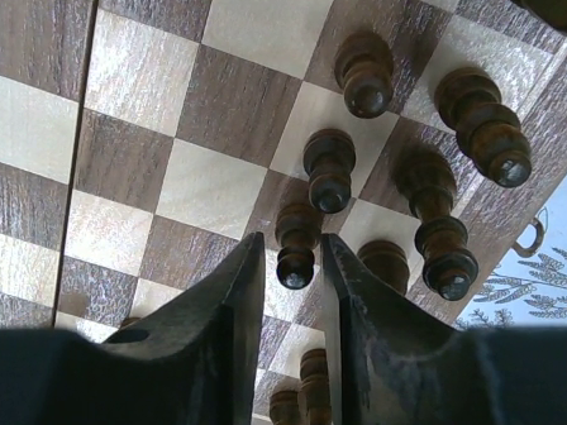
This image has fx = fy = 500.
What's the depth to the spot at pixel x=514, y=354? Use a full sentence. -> The spot at pixel x=514, y=354 sits 33mm from the camera.
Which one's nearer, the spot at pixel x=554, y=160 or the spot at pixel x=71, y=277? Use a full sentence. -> Of the spot at pixel x=554, y=160 and the spot at pixel x=71, y=277, nearest the camera position is the spot at pixel x=554, y=160.
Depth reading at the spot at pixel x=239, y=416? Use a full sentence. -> The camera's distance to the spot at pixel x=239, y=416 comes out to 118mm.
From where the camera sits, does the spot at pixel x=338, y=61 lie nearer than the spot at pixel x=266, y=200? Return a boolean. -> true
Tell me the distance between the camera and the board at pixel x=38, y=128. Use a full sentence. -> Measured from the camera, the board at pixel x=38, y=128 is 151mm away.
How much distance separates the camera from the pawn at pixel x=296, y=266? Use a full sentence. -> The z-distance from the camera to the pawn at pixel x=296, y=266 is 142mm.
